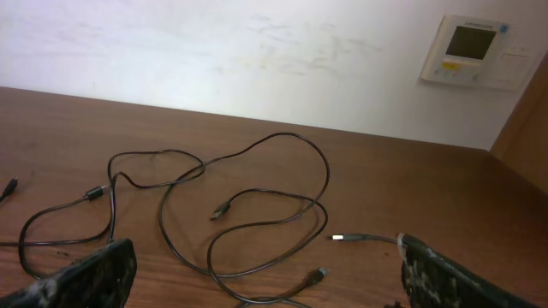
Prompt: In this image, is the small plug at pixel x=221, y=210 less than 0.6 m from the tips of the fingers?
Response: yes

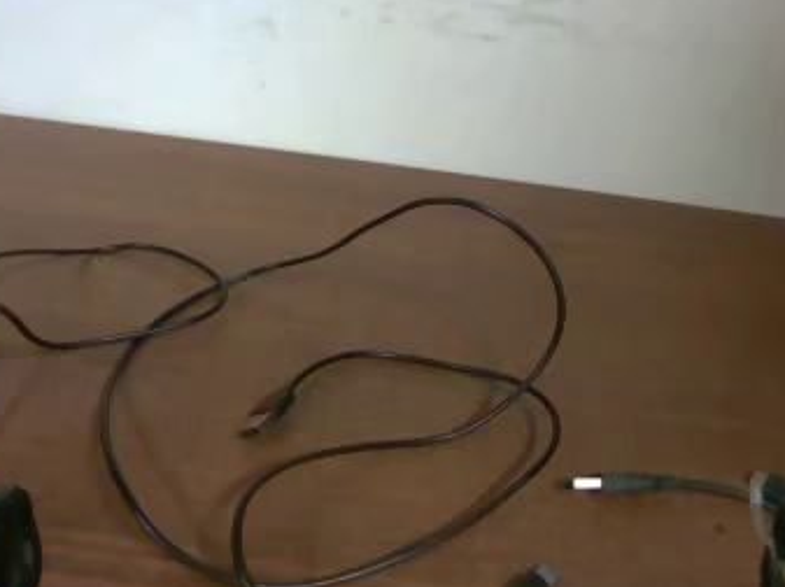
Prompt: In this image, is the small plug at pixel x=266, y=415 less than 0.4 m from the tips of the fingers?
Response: yes

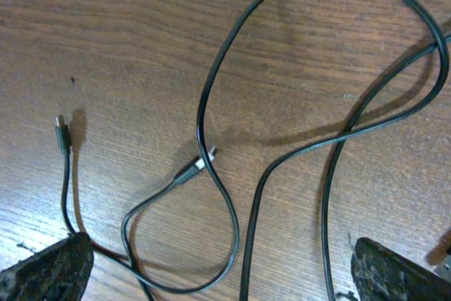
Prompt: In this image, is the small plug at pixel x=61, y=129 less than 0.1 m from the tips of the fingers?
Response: no

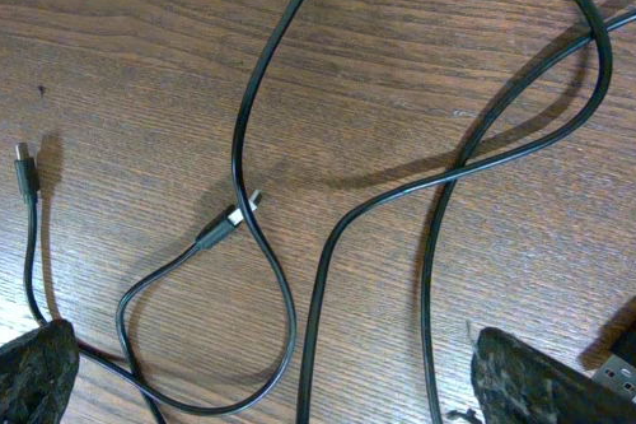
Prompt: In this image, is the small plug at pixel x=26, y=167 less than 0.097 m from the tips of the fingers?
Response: no

